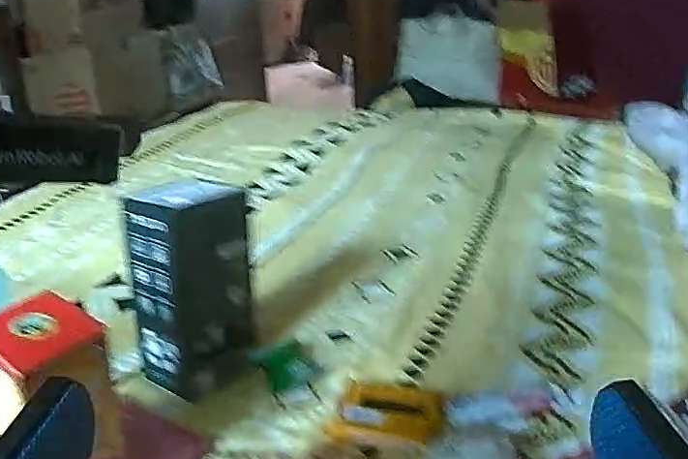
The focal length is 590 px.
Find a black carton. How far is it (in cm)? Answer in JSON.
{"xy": [190, 286], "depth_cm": 49.9}
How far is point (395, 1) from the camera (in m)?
2.217
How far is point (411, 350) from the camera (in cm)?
58.7
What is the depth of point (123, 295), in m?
0.695
